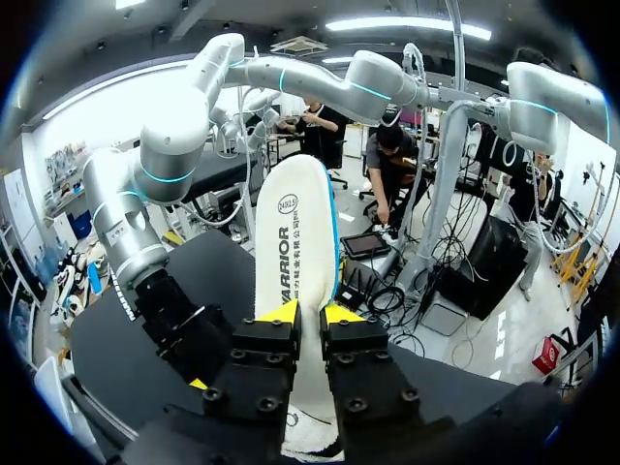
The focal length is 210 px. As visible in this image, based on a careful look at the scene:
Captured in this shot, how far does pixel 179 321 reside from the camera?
20.4cm

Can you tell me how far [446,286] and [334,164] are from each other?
1848mm

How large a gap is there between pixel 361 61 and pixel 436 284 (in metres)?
1.04

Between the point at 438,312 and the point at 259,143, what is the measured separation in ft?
6.22

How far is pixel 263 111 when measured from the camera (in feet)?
4.67

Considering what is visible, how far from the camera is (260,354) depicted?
2.69 inches

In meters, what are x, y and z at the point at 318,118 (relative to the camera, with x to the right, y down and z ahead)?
(0.062, -1.110, 1.875)

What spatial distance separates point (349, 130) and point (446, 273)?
3.62 meters

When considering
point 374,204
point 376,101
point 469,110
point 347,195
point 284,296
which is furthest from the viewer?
point 347,195

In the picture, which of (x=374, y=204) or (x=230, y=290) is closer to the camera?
(x=230, y=290)

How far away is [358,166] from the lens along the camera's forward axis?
3.52m

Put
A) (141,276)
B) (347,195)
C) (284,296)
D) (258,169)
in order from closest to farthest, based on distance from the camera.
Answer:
(284,296) → (141,276) → (258,169) → (347,195)

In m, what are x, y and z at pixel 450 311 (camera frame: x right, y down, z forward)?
(0.693, 0.418, 0.790)

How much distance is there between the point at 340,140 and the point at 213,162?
4.676ft

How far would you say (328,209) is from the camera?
0.11 m

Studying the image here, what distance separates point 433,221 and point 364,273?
48.0 centimetres

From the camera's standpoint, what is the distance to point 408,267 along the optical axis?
43.38 inches

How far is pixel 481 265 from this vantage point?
0.92 metres

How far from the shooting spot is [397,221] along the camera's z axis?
4.224 ft

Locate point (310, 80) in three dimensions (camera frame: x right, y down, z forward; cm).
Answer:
(-0.4, -34.8, 39.5)

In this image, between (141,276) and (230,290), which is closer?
(141,276)

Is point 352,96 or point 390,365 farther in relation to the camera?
point 352,96

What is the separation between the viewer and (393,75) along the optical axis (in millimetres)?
348
